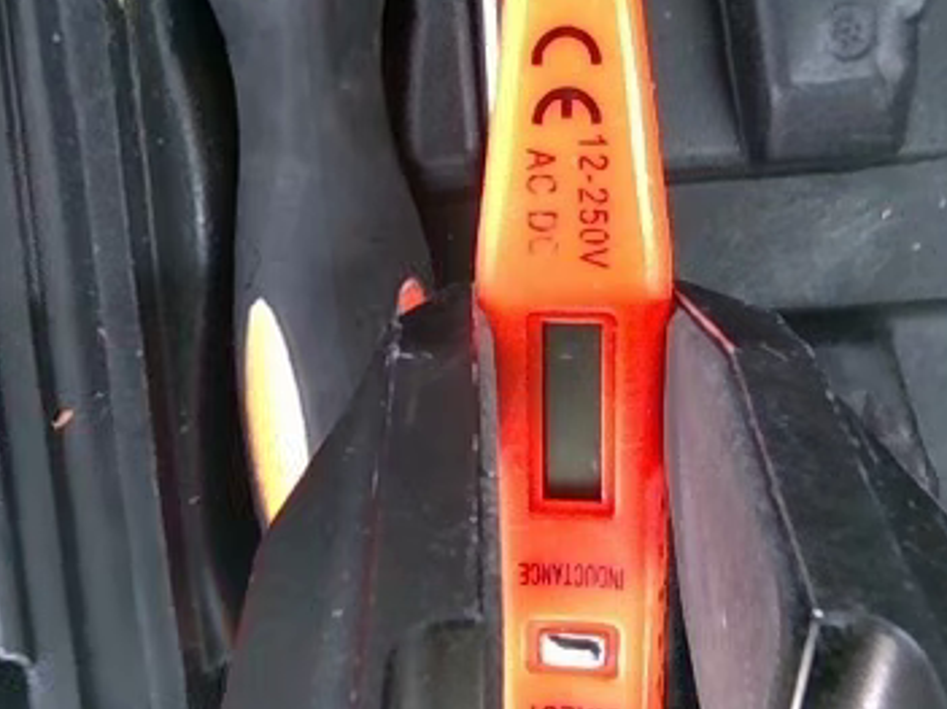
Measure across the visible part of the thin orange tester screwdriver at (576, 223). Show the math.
Physical size ≈ 1.6 cm
Endpoints: (481, 223), (667, 223)
Size in the image = 667 - 481 = 186 px
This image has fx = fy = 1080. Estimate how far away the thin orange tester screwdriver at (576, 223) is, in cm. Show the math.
Depth = focal length × physical size / size in the image = 1080 × 1.6 / 186 = 9.3 cm
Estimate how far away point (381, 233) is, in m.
0.111
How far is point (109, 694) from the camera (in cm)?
11.2
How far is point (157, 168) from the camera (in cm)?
11.3
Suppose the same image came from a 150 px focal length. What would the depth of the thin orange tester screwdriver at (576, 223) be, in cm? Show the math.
Depth = focal length × physical size / size in the image = 150 × 1.6 / 186 = 1.3 cm
